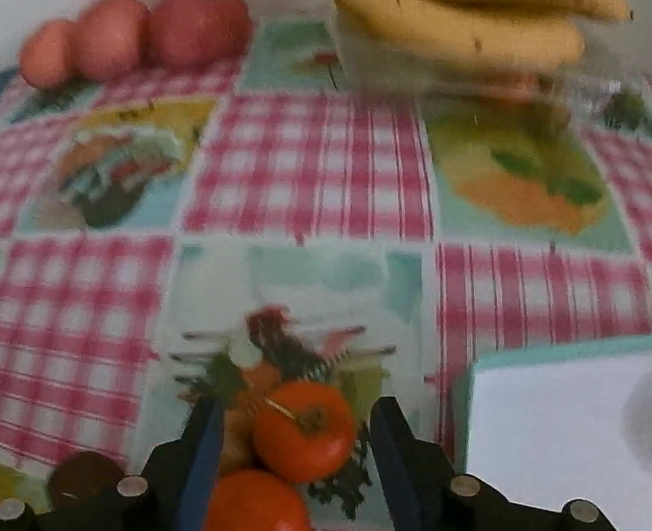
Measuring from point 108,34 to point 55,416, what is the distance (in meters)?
0.283

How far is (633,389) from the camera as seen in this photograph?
148mm

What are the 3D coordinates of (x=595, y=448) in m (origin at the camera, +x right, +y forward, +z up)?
(0.117, 0.137, -0.073)

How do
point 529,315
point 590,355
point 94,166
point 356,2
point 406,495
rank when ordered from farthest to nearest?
point 94,166, point 356,2, point 529,315, point 590,355, point 406,495

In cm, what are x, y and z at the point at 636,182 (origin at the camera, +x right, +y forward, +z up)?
(20.5, 21.4, 5.9)

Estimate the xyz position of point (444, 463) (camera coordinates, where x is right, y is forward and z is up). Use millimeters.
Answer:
(27, 83, -44)

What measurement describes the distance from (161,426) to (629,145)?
13.61 inches

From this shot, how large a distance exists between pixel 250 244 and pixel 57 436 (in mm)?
131

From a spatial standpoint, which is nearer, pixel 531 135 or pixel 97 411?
pixel 97 411

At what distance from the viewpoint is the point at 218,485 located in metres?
0.119

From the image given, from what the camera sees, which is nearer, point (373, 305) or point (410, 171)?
point (373, 305)

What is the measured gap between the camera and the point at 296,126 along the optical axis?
239mm

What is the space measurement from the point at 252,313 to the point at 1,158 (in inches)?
10.60

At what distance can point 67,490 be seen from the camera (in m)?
0.114

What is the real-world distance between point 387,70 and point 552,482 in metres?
0.221

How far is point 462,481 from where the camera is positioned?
76 mm

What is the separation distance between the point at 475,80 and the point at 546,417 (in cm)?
17.6

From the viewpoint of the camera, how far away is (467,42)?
19.1 cm

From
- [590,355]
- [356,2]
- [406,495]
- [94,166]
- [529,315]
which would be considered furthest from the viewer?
[94,166]

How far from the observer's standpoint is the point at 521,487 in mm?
132

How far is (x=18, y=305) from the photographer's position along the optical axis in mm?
185

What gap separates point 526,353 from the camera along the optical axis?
135 millimetres

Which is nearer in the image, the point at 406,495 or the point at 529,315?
the point at 406,495
